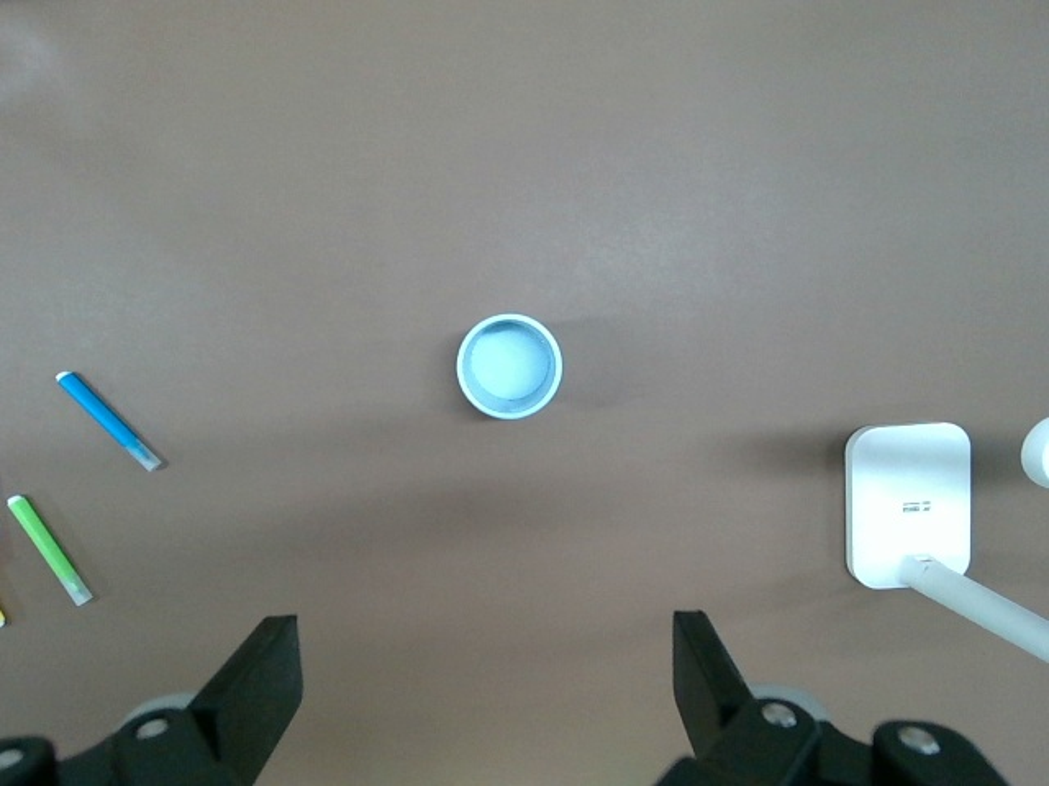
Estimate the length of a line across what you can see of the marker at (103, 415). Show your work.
True size ≈ 13.3 cm
Edge pixels: (61, 372), (157, 469)
Apparent size = √((157 - 61)² + (469 - 372)²) = 136 px
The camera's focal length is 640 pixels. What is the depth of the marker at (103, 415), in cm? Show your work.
Distance from the camera = focal length × true size / apparent size = 640 × 13.3 / 136 = 62.6 cm
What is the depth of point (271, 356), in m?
0.639
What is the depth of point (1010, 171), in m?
0.608
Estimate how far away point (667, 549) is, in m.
0.656
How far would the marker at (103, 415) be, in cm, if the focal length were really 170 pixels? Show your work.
Distance from the camera = focal length × true size / apparent size = 170 × 13.3 / 136 = 16.6 cm
